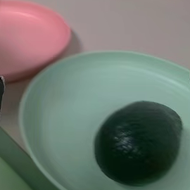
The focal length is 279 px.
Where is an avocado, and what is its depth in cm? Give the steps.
Position in the image: (139, 141)
Endpoints: (95, 137), (179, 149)
Size in the image = sqrt((179 - 95)^2 + (149 - 137)^2) = 85 px
Actual size: about 6.0 cm
Distance from the camera = focal length * actual size / size in the image = 279 * 6.0 / 85 = 19.7 cm
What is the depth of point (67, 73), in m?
0.290
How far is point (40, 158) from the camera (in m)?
0.206
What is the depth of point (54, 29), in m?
0.376
